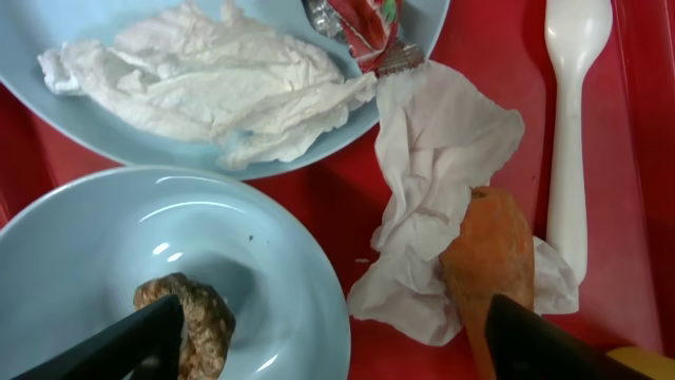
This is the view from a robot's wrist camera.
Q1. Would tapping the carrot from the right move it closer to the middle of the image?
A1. yes

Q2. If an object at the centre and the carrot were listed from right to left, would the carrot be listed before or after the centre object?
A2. before

